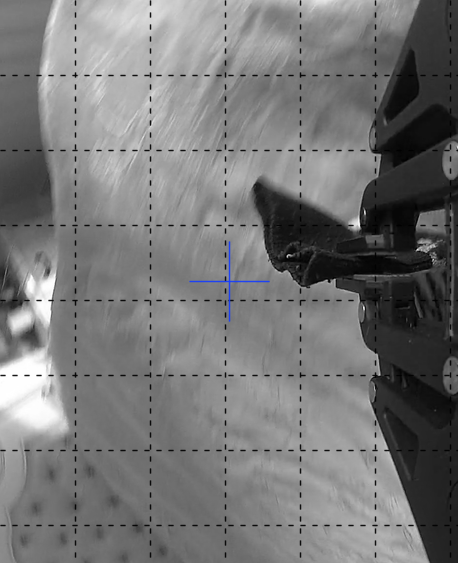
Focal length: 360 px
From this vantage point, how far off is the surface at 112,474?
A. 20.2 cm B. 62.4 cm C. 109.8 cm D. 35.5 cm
C
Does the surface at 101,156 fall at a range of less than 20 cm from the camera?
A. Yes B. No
B
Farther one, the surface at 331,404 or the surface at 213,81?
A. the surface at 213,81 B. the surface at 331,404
B
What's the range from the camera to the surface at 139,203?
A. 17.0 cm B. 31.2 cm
B
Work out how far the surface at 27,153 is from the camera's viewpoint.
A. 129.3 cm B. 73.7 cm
A
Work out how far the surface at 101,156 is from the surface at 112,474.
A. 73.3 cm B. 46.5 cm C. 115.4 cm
C
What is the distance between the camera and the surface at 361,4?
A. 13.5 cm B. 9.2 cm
A
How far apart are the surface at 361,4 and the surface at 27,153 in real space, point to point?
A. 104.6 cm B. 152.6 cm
B
